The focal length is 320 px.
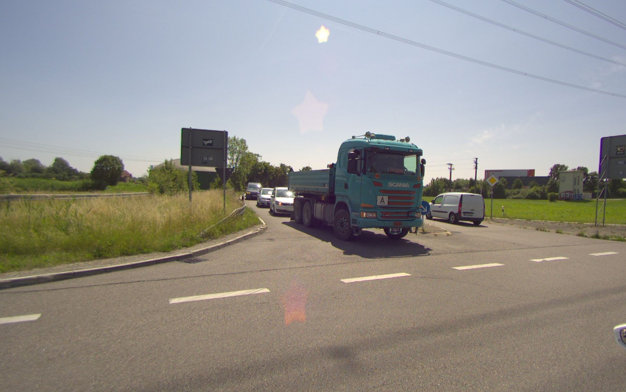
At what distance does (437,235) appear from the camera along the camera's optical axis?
1243cm

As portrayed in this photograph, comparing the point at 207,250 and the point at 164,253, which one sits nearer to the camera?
the point at 164,253

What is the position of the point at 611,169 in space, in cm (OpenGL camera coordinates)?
(1838, 154, -1980)

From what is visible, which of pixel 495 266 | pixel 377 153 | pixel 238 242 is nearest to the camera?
pixel 495 266

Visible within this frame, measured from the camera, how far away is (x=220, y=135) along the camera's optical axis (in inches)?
585

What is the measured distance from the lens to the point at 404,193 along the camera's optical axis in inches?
409

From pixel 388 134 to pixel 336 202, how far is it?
287 cm

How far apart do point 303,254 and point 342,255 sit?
39.3 inches

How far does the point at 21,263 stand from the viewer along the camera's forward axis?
6152mm

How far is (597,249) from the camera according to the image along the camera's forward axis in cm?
1039

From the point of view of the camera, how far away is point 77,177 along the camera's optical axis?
6441 cm

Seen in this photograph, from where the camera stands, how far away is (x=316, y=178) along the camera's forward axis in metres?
12.9

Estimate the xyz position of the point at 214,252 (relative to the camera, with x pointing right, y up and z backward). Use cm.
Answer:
(-250, -138, -821)

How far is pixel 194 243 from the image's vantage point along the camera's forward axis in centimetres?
910

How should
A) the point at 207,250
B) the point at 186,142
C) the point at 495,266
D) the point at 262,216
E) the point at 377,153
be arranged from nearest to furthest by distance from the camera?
the point at 495,266
the point at 207,250
the point at 377,153
the point at 186,142
the point at 262,216

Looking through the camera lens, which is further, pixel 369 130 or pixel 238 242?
pixel 369 130

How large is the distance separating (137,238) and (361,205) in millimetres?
6239

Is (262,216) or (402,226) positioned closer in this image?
(402,226)

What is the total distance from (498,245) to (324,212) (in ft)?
19.6

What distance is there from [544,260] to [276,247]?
712 centimetres

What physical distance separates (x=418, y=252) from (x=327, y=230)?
4.40 m

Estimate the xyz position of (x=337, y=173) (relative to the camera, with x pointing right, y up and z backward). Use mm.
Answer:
(861, 764, -11292)

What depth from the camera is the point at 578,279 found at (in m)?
6.35
